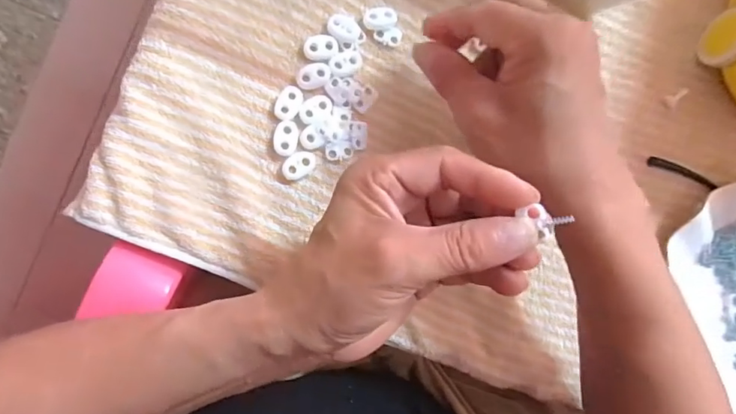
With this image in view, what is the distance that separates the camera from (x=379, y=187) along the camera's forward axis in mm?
237

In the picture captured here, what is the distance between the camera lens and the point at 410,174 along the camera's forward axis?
237 mm

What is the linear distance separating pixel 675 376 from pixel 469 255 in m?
0.165

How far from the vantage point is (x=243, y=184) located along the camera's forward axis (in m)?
0.318

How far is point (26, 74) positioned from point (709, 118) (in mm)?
859

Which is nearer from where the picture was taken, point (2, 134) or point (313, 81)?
point (313, 81)

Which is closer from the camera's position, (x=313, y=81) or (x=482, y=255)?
(x=482, y=255)

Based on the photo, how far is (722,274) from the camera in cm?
39.8

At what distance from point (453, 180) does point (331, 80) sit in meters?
0.138

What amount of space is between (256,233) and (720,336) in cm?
35.3

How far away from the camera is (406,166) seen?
237 mm

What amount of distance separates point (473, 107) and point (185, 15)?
187mm

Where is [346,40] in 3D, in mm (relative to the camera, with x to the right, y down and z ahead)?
(-15, -108, 334)

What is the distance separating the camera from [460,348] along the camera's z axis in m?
0.355

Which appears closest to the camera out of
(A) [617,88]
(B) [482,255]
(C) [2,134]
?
(B) [482,255]

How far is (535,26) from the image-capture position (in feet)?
0.818

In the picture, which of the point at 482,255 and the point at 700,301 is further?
the point at 700,301

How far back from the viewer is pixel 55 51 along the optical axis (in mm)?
763

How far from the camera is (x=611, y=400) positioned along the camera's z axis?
1.025ft

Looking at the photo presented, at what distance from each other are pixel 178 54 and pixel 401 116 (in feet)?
0.494

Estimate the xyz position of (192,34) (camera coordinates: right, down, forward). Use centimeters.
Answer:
(-11.1, -10.9, 31.4)

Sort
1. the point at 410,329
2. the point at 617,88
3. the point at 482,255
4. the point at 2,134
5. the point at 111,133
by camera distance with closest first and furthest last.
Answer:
the point at 482,255 < the point at 111,133 < the point at 410,329 < the point at 617,88 < the point at 2,134

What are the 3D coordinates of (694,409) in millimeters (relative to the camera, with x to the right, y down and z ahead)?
(177, 111, 289)
